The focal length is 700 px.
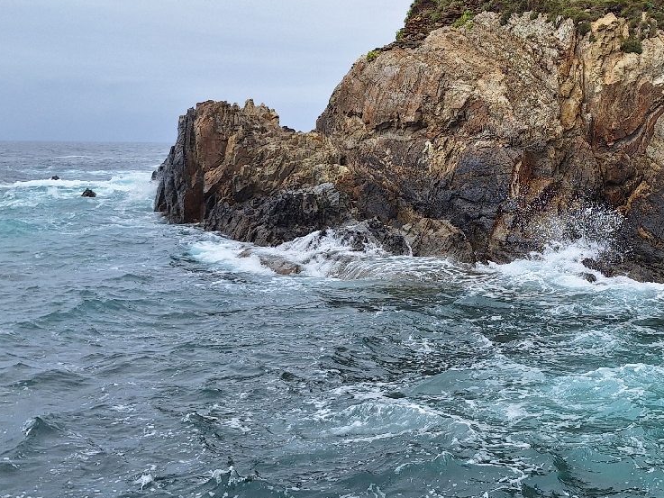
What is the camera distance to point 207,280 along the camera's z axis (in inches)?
902

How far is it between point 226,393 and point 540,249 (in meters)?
12.5

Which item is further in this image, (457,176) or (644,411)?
(457,176)

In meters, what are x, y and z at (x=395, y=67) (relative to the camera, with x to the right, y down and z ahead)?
(2.52, -7.16, 27.43)

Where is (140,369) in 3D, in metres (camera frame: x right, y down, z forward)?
(-3.77, 2.44, 15.53)

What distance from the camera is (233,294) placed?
2110 cm

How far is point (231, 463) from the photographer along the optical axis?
11137mm

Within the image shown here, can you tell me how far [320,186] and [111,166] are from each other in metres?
60.2

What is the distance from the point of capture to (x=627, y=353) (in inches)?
567

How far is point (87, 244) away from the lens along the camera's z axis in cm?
3026

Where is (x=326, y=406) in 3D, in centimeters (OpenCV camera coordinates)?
(-3, 280, 1293)

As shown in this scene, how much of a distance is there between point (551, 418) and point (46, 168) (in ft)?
230

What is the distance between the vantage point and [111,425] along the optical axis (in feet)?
42.0

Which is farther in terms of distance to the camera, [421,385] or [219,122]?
[219,122]

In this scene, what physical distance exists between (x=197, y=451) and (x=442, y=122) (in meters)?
16.7

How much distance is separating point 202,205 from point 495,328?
20.3 metres

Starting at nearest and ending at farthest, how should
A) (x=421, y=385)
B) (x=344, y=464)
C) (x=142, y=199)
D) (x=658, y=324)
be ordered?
(x=344, y=464), (x=421, y=385), (x=658, y=324), (x=142, y=199)

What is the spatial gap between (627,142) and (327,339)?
13104mm

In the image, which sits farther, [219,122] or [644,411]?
[219,122]

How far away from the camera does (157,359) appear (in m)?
16.1

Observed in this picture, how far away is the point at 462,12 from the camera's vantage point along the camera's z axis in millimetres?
28816

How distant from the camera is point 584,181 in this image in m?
22.8

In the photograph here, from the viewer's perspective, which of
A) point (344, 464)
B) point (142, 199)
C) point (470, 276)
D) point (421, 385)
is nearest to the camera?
point (344, 464)
